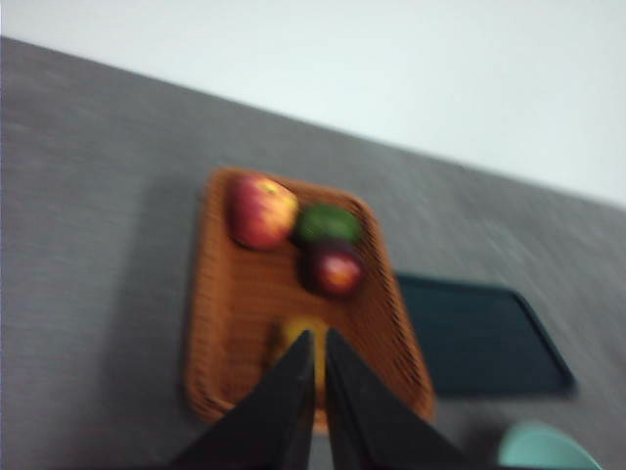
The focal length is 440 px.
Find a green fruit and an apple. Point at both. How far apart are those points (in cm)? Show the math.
Green fruit: at (323, 220), depth ≈ 48.5 cm
Apple: at (261, 206), depth ≈ 44.4 cm
Offset in the image plane ≈ 6.3 cm
Depth offset = 48.5 - 44.4 = 4.1 cm
Straight-line distance = √(offset in the image plane² + depth offset²) = √(6.3² + 4.1²) = 7.5 cm
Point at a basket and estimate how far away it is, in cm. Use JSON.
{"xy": [246, 288], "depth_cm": 43.9}
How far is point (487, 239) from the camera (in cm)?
71.4
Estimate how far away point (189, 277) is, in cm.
43.3
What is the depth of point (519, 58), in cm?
76.8
